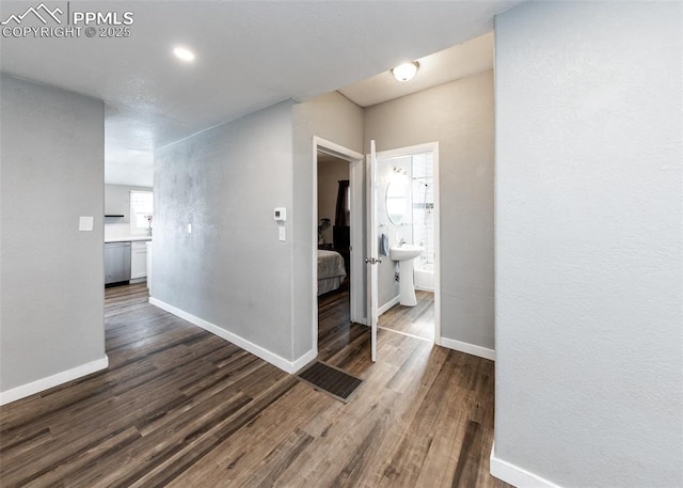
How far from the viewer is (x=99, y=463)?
4.93 ft

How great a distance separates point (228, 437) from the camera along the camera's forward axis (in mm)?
1684

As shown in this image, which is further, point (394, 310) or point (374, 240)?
point (394, 310)

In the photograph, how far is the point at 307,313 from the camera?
2.56 metres

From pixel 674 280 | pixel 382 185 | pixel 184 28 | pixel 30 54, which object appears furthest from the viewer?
pixel 382 185

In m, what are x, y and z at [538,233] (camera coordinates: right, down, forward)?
(0.92, -0.05, 1.26)

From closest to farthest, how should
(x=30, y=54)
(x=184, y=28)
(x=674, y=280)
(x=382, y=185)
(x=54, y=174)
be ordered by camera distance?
(x=674, y=280) → (x=184, y=28) → (x=30, y=54) → (x=54, y=174) → (x=382, y=185)

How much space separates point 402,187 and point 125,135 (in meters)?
3.80

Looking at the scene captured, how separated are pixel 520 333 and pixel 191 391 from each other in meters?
2.33

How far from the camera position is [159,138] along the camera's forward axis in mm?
3465

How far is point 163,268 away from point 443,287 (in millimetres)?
3850

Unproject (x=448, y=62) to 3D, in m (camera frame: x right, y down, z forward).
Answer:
(0.91, -1.54, 2.30)

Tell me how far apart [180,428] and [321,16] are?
2.57 meters

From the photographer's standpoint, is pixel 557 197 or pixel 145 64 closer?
pixel 557 197

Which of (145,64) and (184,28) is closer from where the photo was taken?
(184,28)

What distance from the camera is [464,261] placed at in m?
2.65

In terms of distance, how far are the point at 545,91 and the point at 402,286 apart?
10.1 feet

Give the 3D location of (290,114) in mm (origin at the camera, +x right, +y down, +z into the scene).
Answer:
(-435, -1109, 2324)

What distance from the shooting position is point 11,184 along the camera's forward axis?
1985mm

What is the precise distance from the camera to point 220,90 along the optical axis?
2205 mm

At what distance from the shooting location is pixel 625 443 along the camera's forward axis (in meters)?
1.12

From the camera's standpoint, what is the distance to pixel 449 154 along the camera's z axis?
267 centimetres

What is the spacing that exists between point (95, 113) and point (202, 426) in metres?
2.70
